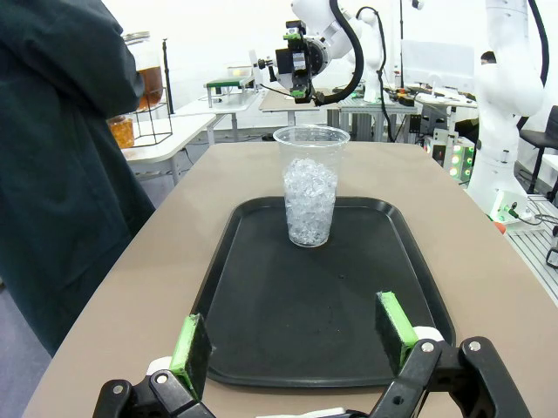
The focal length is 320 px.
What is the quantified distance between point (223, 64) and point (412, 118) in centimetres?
209.5

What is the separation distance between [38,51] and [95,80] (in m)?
0.113

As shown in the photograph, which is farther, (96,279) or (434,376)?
(96,279)

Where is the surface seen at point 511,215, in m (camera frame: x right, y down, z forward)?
(0.588, 0.003, 0.652)

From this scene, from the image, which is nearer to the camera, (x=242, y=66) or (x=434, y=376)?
(x=434, y=376)

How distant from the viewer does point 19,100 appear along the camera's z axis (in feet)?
1.005

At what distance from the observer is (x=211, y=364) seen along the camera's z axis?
10.66 inches

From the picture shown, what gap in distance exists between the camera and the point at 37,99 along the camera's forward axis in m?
0.335

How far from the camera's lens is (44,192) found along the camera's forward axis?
0.363 m

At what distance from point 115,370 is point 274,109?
202.0 cm

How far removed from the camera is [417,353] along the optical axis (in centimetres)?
8.9

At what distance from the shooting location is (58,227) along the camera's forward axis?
1.267 feet

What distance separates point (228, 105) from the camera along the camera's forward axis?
232.2 cm

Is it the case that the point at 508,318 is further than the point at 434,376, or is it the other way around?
the point at 508,318

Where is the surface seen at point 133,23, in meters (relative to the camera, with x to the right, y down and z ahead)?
(-1.683, -2.209, 2.909)

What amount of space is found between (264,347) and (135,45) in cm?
92.8

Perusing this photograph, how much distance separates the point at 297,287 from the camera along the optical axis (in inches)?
14.17

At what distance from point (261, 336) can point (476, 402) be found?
0.813ft

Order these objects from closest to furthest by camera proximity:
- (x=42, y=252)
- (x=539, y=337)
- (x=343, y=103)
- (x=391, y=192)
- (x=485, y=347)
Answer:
1. (x=485, y=347)
2. (x=539, y=337)
3. (x=42, y=252)
4. (x=391, y=192)
5. (x=343, y=103)

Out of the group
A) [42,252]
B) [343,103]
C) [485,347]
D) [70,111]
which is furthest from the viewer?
[343,103]

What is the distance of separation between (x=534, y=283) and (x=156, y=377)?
44.8 cm

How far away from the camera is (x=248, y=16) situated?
291.5cm

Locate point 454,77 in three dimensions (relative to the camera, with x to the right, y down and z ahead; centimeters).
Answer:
(130.5, -102.3, 195.2)
